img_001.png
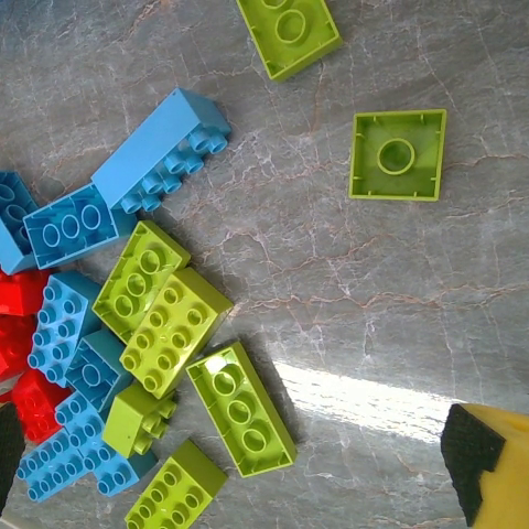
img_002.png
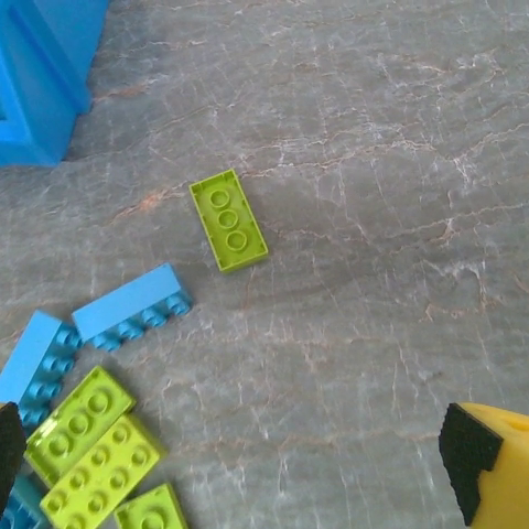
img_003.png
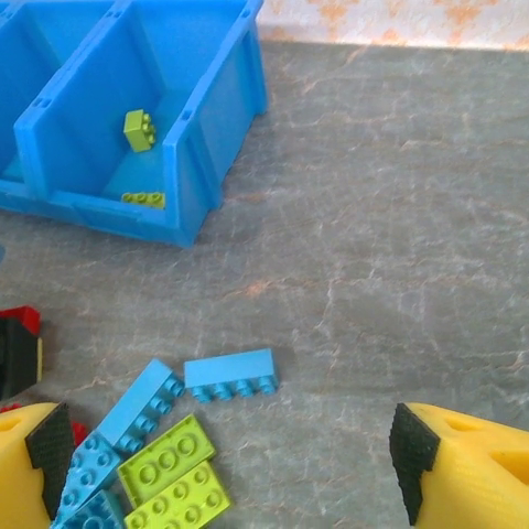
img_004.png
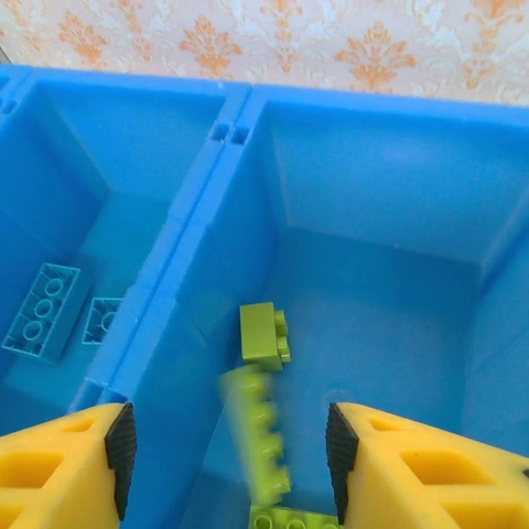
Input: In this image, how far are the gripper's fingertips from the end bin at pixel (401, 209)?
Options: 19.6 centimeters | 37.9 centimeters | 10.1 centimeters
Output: 19.6 centimeters
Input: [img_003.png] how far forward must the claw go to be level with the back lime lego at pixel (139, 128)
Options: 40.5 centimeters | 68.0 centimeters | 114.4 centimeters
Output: 40.5 centimeters
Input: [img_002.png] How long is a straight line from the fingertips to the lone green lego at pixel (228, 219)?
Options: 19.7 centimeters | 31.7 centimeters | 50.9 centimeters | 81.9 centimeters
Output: 19.7 centimeters
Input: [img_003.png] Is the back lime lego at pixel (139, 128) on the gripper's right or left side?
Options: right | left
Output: left
